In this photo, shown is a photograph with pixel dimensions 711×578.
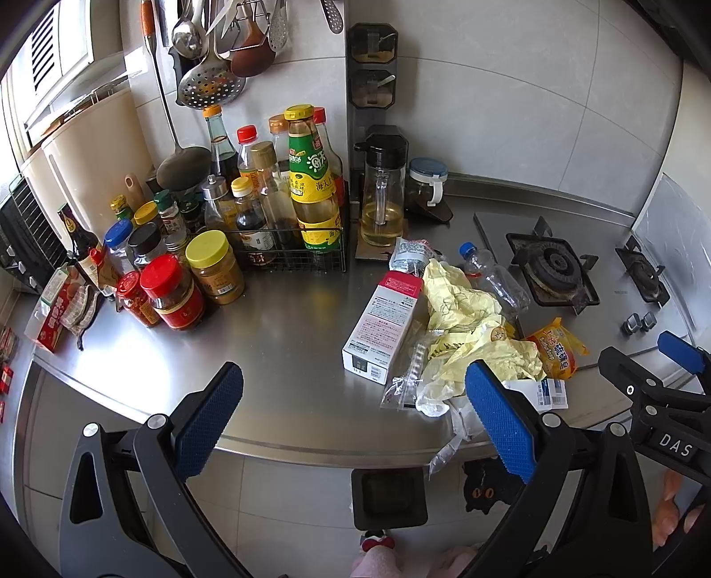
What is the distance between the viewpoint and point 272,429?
29.9 centimetres

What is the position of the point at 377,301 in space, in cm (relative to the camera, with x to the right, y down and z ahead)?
(2.8, 2.0, 35.4)

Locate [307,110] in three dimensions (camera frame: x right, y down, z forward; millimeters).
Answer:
(-58, -210, 276)

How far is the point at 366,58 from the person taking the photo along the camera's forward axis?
0.349 meters

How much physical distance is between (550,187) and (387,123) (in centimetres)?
49.9

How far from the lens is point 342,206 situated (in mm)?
444

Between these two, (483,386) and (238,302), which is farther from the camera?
(238,302)

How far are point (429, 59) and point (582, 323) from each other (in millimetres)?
592

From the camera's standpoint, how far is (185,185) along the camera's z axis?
0.423 meters

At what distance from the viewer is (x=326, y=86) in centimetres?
36.3

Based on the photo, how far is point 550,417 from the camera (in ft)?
0.212

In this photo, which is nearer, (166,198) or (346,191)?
(166,198)

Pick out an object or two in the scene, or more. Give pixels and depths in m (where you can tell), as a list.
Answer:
- steel counter (285, 338): 0.386 m
- orange snack packet (556, 351): 0.300 m
- small dark bin (389, 496): 0.687 m
- empty plastic bottle (493, 276): 0.385 m
- wire rack (293, 214)
- oil jug (382, 196): 0.416 m

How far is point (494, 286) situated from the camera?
1.250 ft

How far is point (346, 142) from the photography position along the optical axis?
0.444 metres

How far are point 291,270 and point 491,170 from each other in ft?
1.783

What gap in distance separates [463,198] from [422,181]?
6.73 inches
